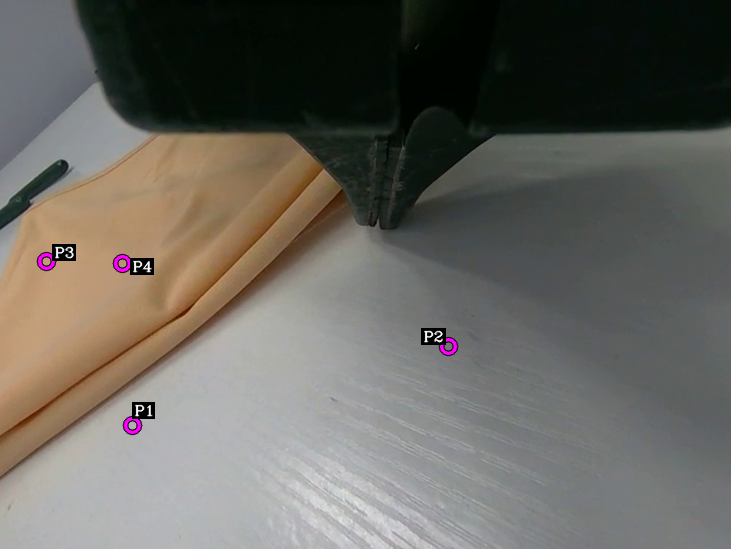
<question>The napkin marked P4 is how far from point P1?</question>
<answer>10.2 cm</answer>
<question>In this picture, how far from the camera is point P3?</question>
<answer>27.9 cm</answer>
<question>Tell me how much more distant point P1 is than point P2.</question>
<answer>4.3 cm</answer>
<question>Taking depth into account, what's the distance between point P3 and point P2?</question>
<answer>27.3 cm</answer>
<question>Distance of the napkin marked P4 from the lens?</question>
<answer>22.8 cm</answer>
